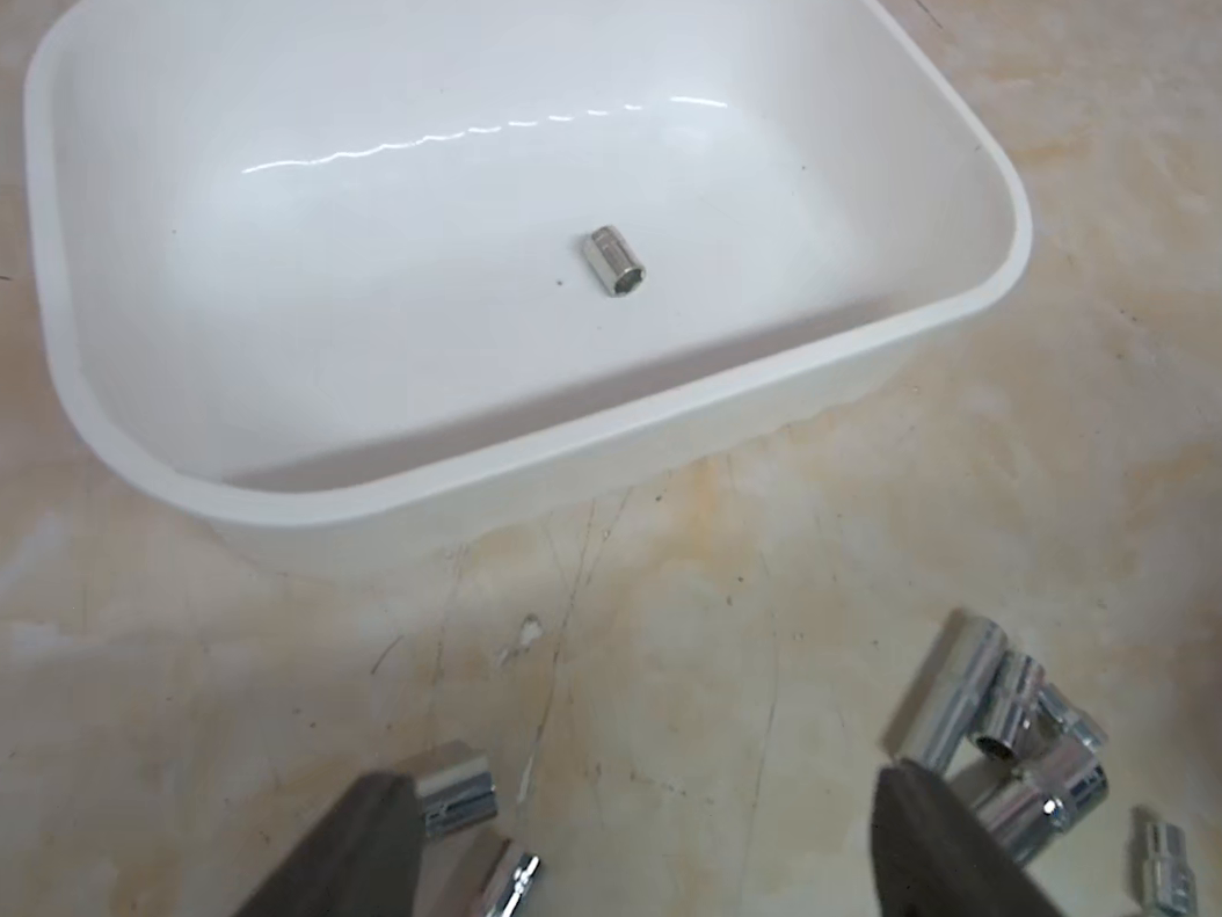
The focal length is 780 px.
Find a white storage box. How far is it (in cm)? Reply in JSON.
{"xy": [46, 165], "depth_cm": 16.6}
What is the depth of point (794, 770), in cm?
19.6
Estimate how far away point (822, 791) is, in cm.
19.5
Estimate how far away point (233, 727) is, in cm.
17.7
